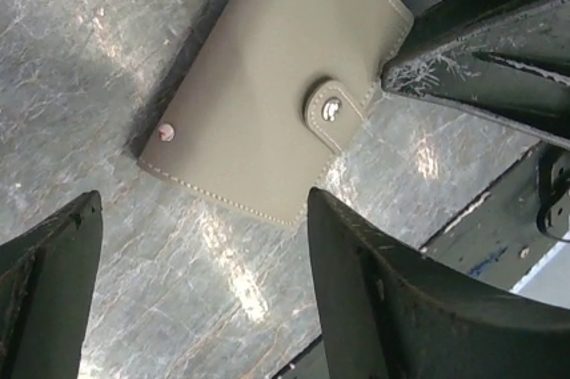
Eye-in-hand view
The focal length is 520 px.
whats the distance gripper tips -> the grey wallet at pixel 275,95 6.0 cm
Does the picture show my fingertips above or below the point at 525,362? above
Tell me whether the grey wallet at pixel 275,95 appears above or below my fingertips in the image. above
